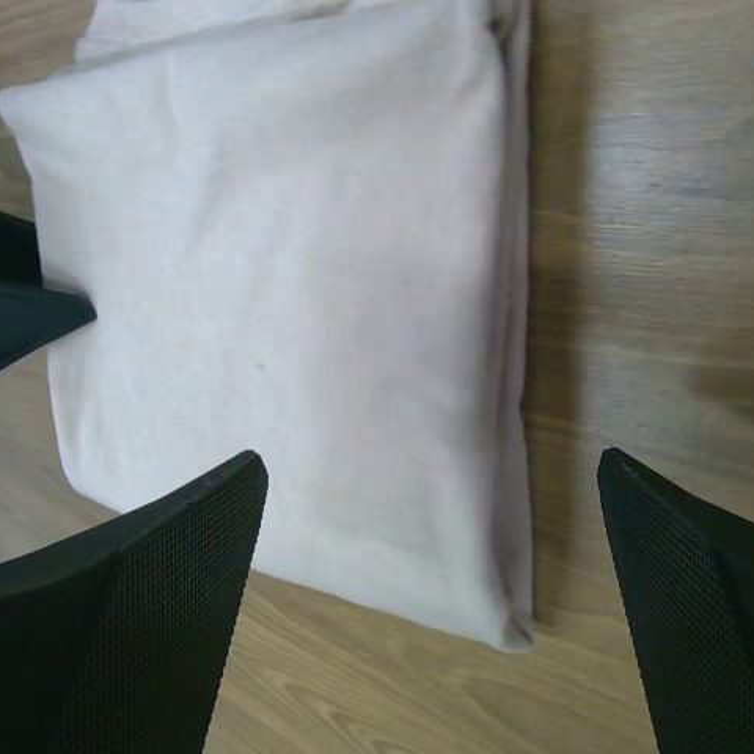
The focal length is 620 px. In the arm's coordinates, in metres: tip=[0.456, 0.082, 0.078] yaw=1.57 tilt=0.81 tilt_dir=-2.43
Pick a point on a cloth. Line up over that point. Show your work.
Cloth: pixel (280, 184)
Spot straight below the gripper: (486, 428)
Offset right in the picture ≈ -0.073 m
Offset up in the picture ≈ 0.065 m
Picture right, in the arm's axes = (cos(yaw), sin(yaw)) = (cos(1.57), sin(1.57)) = (0.001, 1.000)
Picture up, in the arm's axes = (-sin(yaw), cos(yaw)) = (-1.000, 0.001)
Move = offset right × picture right + offset up × picture up = -0.073 × (0.001, 1.000) + 0.065 × (-1.000, 0.001) = (-0.065, -0.073) m
New position = tip + move = (0.456, 0.082) + (-0.065, -0.073) = (0.391, 0.009) m
Distance to move = √((-0.065)² + (-0.073)²) = 0.098 m
Lined up to begin with (within 0.02 m)? 0.098 ≥ 0.02, so no
